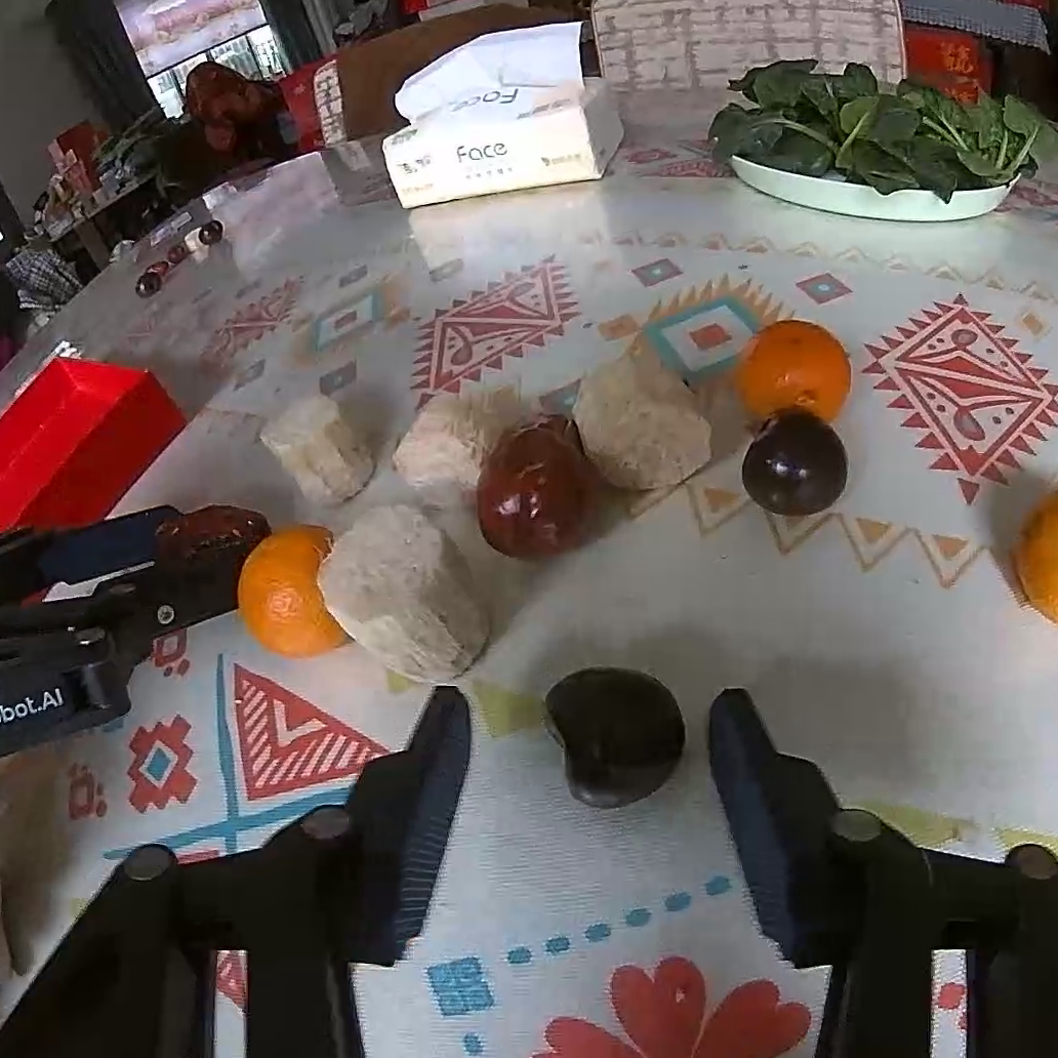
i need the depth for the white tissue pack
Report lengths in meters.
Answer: 0.309 metres.
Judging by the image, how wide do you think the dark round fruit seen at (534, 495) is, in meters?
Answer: 0.030 metres.
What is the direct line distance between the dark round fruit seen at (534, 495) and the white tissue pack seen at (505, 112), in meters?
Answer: 0.297 metres.
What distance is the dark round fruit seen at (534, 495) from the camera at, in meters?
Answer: 0.144 metres.
